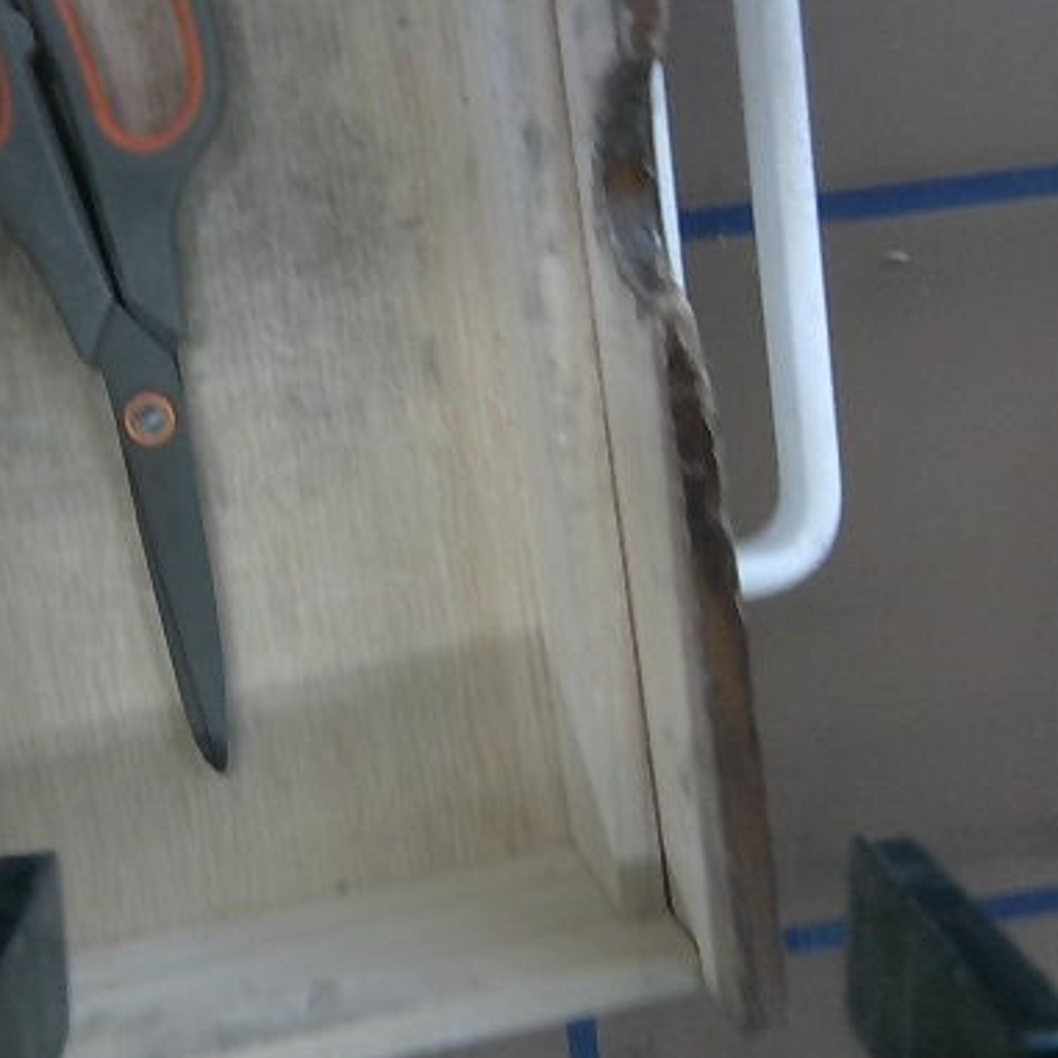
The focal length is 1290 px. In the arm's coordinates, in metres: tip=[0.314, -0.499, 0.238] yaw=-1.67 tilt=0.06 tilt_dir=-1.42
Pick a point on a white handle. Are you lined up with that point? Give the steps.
White handle: pixel (798, 284)
Spot straight below the gripper: (374, 625)
Gap right in the image ≈ 0.081 m
Gap up in the image ≈ 0.072 m
Image right, in the arm's axes = (cos(yaw), sin(yaw)) = (cos(-1.67), sin(-1.67)) = (-0.099, -0.995)
Image up, in the arm's axes = (-sin(yaw), cos(yaw)) = (0.995, -0.099)
Move = gap right * image right + gap up * image up = 0.081 * (-0.099, -0.995) + 0.072 * (0.995, -0.099) = (0.064, -0.088) m
New position = tip + move = (0.314, -0.499) + (0.064, -0.088) = (0.378, -0.587) m
Length of the move = sqrt(0.064^2 + (-0.088)^2) = 0.109 m
Lined up (within 0.02 m)? 0.109 >= 0.02, so no
